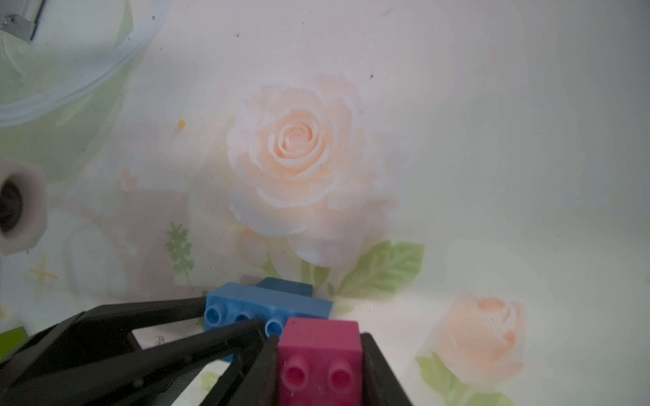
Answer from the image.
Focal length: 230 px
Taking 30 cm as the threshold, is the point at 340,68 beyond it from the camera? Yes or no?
no

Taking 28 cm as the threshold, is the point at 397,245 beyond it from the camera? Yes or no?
no

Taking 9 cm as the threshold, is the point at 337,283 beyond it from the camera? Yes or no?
yes

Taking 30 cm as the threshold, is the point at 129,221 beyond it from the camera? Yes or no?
no

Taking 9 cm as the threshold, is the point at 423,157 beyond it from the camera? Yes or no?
yes

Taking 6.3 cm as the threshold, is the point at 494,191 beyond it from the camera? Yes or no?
yes

